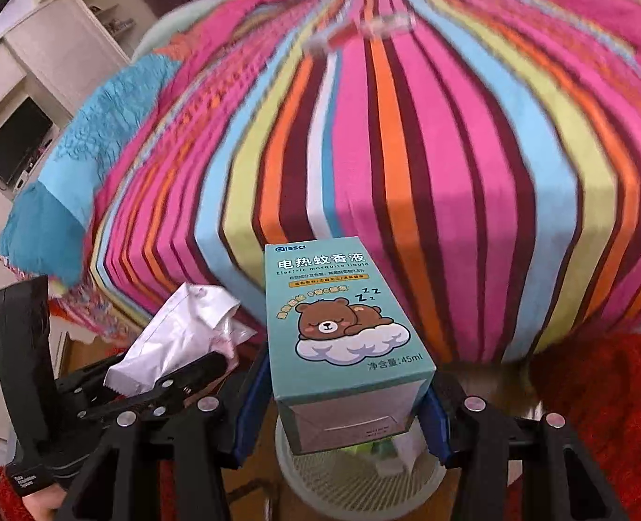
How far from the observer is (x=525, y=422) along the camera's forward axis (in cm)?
6.0

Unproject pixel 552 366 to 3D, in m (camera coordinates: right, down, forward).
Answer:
(0.306, 0.137, 0.270)

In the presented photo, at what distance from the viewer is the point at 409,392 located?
81 mm

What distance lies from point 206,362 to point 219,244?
0.352ft

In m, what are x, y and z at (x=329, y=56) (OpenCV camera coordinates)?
(0.006, -0.279, 0.320)

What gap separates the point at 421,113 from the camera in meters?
0.186

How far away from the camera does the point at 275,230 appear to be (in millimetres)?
210

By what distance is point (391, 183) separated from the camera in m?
0.174

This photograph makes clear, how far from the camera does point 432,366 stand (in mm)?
78

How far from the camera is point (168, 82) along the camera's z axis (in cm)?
57.1

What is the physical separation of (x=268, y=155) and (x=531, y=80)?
0.805ft

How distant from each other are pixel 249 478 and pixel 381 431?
27.64 inches

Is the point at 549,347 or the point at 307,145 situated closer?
the point at 307,145

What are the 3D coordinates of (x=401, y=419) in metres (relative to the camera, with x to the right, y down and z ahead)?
(0.028, 0.057, 0.089)

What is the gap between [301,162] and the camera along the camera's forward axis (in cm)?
21.4

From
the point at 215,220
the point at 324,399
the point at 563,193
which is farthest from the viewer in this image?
the point at 215,220

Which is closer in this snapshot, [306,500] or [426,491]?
[426,491]

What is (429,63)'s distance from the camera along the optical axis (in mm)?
222

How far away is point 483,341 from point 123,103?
2.684 ft

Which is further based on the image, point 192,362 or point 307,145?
point 307,145

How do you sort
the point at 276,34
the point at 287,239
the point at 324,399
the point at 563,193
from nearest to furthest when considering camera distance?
the point at 324,399 → the point at 563,193 → the point at 287,239 → the point at 276,34

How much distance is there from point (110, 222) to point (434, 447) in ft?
1.650

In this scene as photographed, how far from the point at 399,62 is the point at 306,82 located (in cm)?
11.0
